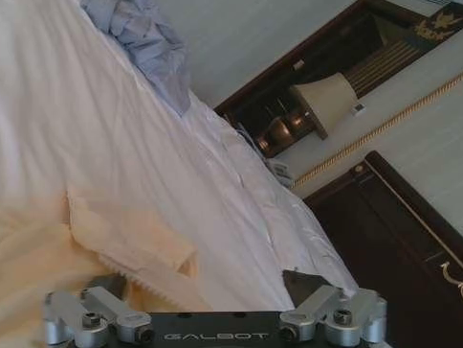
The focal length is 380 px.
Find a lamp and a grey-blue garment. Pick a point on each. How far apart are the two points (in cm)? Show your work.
Lamp: at (326, 99), depth ~ 241.9 cm
Grey-blue garment: at (118, 6), depth ~ 88.5 cm
Offset across the image ~ 108.4 cm
Depth offset = 241.9 - 88.5 = 153.4 cm
Total distance = sqrt(offset across the image**2 + depth offset**2) = sqrt(108.4**2 + 153.4**2) = 187.8 cm
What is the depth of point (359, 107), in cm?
263.6
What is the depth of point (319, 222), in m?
2.258
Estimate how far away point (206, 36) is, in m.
3.415
